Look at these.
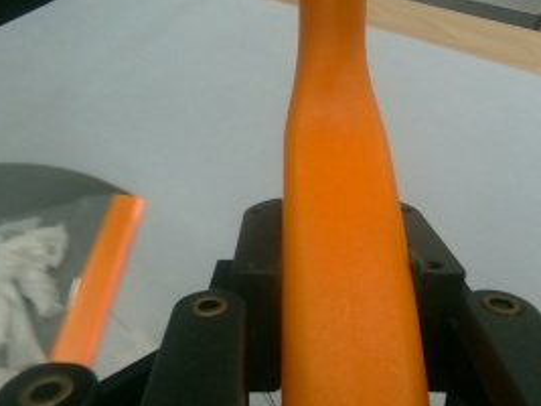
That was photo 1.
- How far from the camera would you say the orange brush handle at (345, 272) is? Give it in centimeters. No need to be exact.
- approx. 8 cm
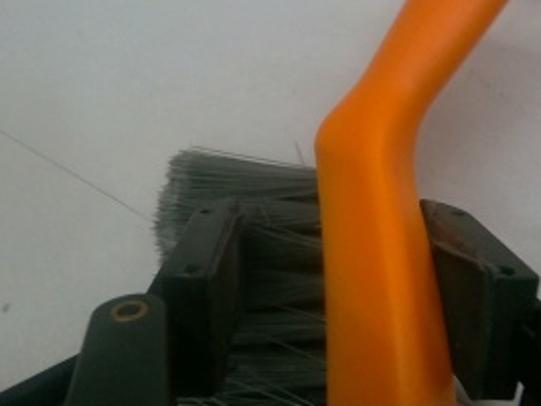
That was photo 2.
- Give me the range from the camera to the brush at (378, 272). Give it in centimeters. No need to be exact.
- approx. 8 cm
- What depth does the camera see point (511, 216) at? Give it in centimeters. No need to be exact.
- approx. 11 cm
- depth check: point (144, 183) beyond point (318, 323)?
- yes
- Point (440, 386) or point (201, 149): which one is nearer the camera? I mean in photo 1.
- point (440, 386)
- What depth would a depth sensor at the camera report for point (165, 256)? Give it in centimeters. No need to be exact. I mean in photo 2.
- approx. 14 cm
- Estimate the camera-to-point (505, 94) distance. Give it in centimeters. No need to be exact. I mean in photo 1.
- approx. 30 cm
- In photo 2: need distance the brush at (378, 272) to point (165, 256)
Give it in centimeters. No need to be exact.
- approx. 8 cm
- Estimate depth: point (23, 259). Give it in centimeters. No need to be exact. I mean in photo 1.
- approx. 24 cm
